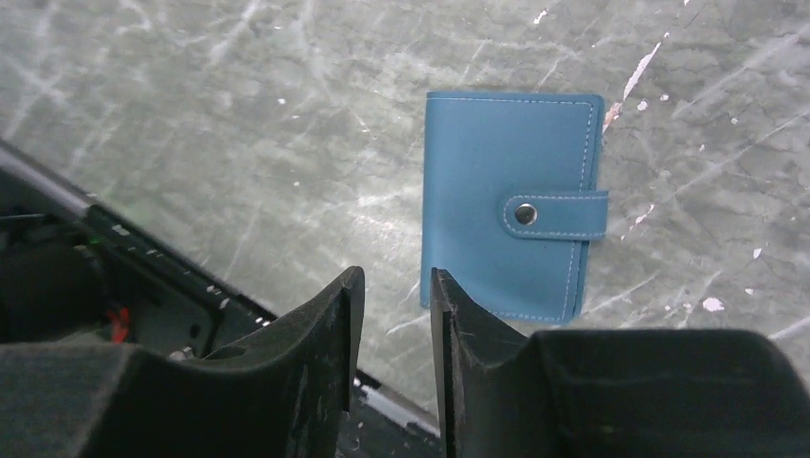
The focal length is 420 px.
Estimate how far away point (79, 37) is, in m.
0.246
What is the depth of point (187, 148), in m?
0.243
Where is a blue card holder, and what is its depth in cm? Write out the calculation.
Pixel: (513, 204)
Opposite edges: (511, 318), (518, 93)
Size in the image = √((518 − 511)² + (318 − 93)²) = 225 px
True size ≈ 10.5 cm
Depth = focal length × true size / size in the image = 420 × 10.5 / 225 = 19.6 cm
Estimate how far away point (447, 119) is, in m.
0.190
